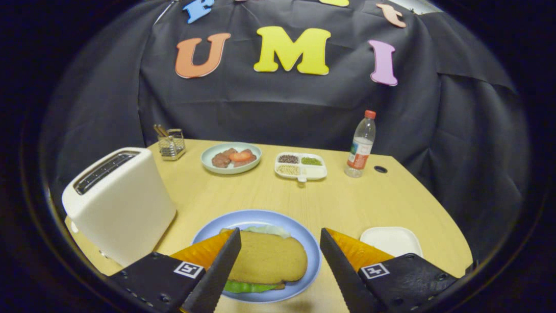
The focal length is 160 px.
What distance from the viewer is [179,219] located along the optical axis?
275mm

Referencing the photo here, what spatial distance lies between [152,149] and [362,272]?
33.18 inches

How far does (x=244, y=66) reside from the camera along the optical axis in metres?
0.656

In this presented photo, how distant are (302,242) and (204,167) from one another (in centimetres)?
40.0

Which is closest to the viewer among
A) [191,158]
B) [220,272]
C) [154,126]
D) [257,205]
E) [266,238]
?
[220,272]

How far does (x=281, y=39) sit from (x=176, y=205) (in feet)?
2.823

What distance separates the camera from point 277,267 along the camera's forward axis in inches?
6.62

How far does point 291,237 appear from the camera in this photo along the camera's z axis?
0.231m

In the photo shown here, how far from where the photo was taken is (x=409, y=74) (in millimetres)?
565

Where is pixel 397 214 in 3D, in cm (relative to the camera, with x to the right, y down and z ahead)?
(29.1, 16.3, 30.0)

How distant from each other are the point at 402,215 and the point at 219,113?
2.791 ft

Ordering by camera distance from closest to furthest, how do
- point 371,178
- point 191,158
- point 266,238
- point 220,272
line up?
point 220,272 → point 266,238 → point 371,178 → point 191,158

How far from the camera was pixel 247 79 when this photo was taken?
68.4 centimetres

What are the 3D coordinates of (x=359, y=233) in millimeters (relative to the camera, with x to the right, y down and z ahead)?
(160, 174, 262)

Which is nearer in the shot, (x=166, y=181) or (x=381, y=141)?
(x=166, y=181)

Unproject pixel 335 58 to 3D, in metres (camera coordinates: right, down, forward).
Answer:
(0.265, -0.544, 0.617)

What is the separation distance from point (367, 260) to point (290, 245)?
159 mm

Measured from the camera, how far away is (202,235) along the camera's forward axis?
0.740ft

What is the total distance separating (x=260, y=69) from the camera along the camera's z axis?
0.664m

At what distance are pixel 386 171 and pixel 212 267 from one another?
2.039 feet

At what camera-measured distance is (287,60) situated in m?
0.642

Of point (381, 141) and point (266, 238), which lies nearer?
point (266, 238)

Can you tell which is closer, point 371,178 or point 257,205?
point 257,205
